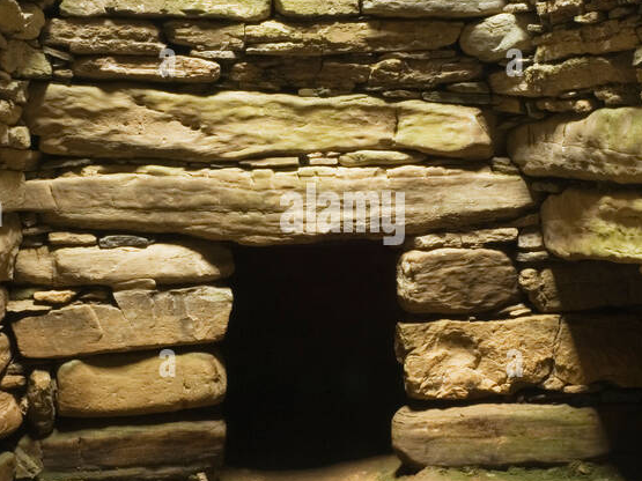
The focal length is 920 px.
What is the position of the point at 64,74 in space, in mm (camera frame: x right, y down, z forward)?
(-1434, -924, 5200)

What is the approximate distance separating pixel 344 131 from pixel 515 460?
2.22m

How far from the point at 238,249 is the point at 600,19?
162 inches

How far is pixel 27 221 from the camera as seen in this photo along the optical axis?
525 cm

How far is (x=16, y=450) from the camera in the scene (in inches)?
205

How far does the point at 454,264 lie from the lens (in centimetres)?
541

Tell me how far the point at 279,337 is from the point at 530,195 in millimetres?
3304

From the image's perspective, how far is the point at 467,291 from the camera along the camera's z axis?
543 centimetres

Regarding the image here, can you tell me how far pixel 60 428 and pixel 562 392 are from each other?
9.80ft

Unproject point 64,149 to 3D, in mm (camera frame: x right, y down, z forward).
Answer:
(-1448, -509, 5238)

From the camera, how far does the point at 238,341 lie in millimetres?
8050

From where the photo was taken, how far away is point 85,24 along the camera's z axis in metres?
5.16

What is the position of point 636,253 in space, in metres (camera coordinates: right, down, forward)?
(1.59, 0.07, 4.58)

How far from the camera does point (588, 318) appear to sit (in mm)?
5513

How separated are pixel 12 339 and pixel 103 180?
40.6 inches

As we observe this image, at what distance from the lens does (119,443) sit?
5.27 metres

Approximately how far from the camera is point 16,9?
4.69m

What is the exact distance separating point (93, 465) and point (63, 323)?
84cm
